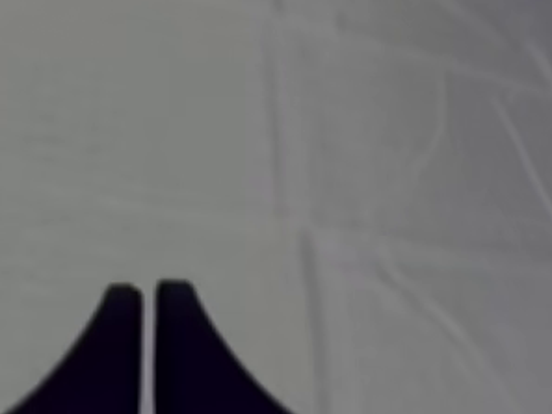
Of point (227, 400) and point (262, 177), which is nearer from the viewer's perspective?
point (227, 400)

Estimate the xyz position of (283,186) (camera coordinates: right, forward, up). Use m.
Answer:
(0.004, 0.380, 0.011)

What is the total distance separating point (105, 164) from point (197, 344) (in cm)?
26.9

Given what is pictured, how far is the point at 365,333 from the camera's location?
0.335 m

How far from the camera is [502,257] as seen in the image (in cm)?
39.9

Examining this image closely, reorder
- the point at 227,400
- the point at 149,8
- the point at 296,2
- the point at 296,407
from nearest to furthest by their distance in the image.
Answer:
the point at 227,400 < the point at 296,407 < the point at 149,8 < the point at 296,2

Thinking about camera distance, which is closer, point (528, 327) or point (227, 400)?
point (227, 400)

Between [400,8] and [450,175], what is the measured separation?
0.574 ft

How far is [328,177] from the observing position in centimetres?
39.5

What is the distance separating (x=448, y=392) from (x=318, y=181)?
0.133m

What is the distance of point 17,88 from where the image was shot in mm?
364

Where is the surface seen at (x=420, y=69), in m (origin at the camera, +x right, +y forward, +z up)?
(0.102, 0.492, 0.095)

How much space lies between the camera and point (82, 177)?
340 millimetres

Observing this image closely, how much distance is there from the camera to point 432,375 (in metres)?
0.331

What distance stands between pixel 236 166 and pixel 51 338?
0.468 ft

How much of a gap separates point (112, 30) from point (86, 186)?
0.414 feet

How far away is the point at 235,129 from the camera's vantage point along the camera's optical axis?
1.296 ft

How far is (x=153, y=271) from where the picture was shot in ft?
1.044

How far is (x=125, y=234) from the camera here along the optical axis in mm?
326

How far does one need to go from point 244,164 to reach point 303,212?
0.041m

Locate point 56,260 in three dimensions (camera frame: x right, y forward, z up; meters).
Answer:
(-0.095, 0.303, -0.024)

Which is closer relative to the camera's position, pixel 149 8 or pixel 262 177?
pixel 262 177

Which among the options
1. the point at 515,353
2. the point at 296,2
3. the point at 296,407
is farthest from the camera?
the point at 296,2
